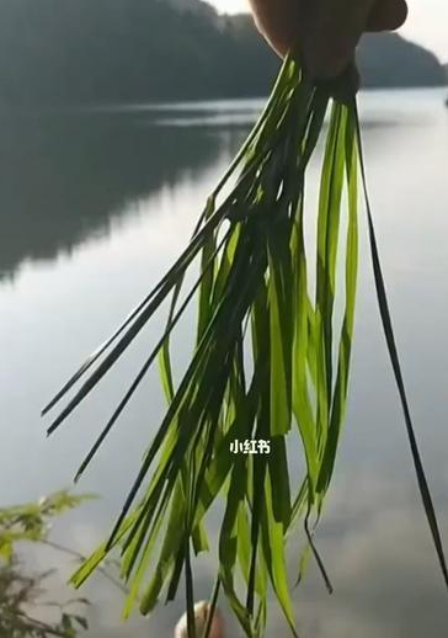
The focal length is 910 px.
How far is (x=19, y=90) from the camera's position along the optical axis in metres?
0.75

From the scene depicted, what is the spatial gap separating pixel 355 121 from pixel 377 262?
0.05 metres

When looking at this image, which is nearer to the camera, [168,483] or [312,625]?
[168,483]

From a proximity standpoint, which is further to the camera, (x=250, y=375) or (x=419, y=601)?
(x=419, y=601)

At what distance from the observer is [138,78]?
0.78m

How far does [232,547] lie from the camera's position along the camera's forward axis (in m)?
0.37

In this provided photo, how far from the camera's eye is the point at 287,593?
377 mm

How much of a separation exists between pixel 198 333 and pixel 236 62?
434 millimetres

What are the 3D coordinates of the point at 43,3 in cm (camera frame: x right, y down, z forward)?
(-14, -25, 74)

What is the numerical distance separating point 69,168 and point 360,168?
0.48m

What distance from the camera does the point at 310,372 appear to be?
0.37 metres

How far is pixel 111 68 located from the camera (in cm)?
77

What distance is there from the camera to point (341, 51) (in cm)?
31

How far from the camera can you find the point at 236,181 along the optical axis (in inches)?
13.4

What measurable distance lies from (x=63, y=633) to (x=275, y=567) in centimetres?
29

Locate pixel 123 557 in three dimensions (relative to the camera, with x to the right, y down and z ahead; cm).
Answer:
(-4, 9, 36)

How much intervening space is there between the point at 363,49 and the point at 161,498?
0.45m

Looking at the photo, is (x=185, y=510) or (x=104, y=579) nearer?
(x=185, y=510)

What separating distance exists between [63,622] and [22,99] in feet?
1.36

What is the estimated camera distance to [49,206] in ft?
2.59

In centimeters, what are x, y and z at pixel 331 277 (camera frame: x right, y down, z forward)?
(4, -2, 36)
